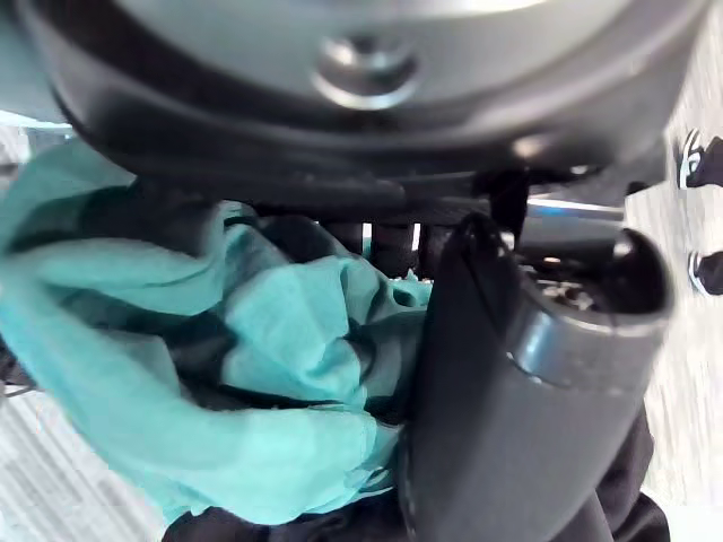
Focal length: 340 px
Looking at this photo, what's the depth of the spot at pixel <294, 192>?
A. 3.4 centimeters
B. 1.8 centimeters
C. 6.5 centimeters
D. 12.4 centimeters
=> C
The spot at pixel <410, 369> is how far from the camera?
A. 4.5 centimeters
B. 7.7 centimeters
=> B
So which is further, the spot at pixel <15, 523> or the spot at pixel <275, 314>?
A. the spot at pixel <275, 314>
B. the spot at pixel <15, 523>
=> B
